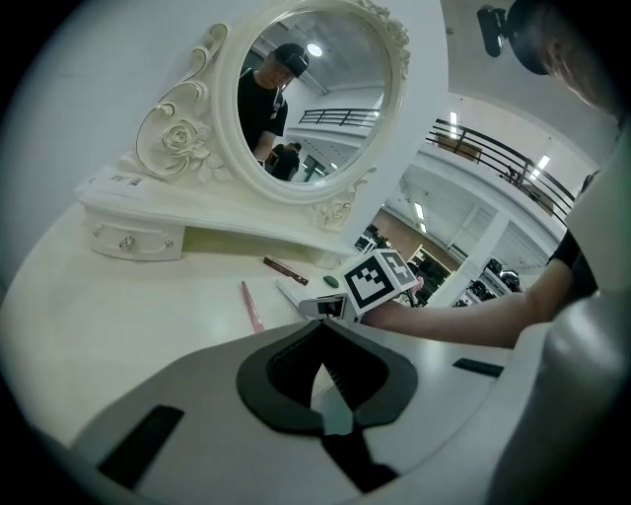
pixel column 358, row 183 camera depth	52.7 centimetres
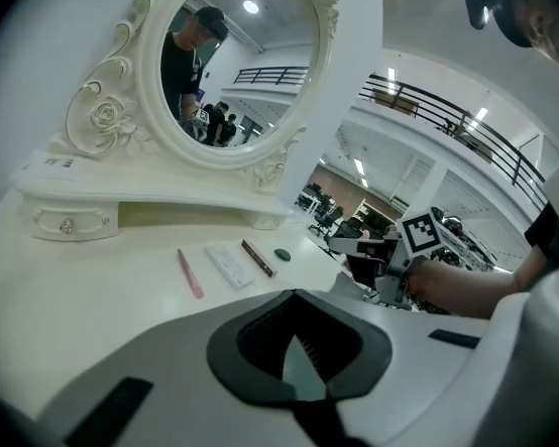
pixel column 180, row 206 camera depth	39.3 centimetres
